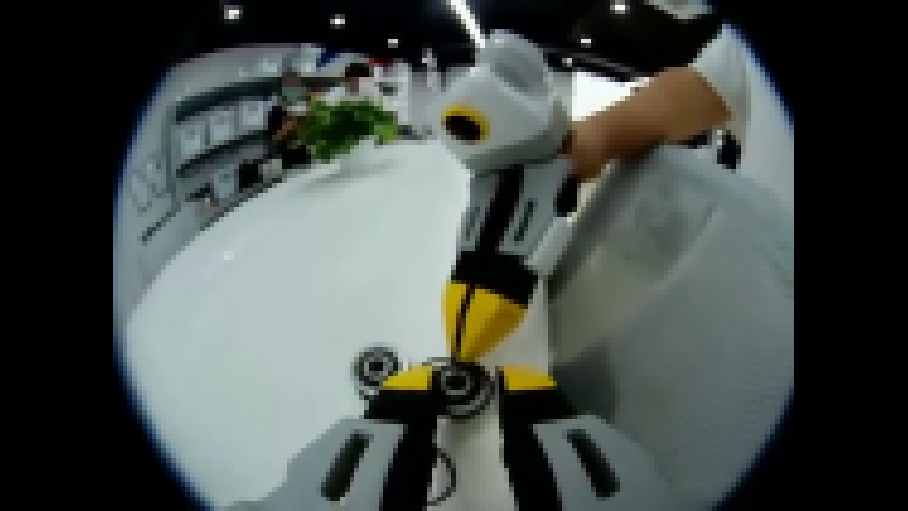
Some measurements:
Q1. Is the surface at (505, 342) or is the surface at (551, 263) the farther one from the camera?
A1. The surface at (505, 342).

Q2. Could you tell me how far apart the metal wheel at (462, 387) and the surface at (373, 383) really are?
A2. 2.3 inches.

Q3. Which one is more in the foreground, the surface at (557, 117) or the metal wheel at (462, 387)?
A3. The surface at (557, 117).

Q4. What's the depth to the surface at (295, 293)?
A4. 8.5 inches.

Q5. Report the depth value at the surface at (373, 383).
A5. 4.9 inches.

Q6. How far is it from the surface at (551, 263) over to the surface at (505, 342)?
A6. 3.5 inches.

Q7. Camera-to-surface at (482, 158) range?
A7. 5.4 inches.

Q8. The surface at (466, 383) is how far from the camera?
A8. 5.0 inches.

